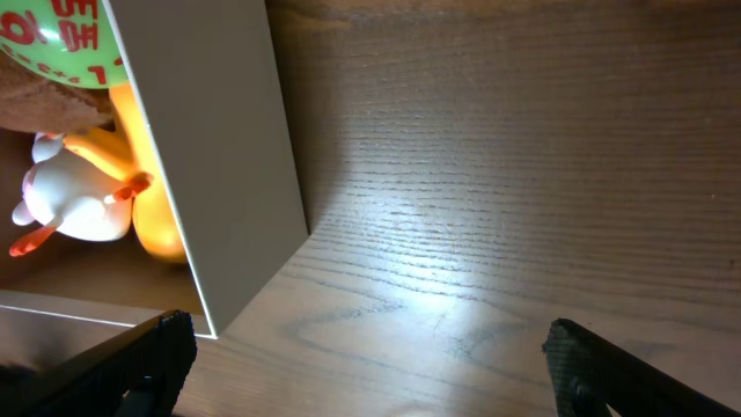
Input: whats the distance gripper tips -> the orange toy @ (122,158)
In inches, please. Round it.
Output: ~7 inches
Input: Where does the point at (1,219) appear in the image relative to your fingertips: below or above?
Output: above
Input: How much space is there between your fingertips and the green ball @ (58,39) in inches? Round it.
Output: ~7 inches
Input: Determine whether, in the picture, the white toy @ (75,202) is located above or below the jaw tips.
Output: above
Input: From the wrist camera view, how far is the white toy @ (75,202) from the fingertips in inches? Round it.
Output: ~7 inches
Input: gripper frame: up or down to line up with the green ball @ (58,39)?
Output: up
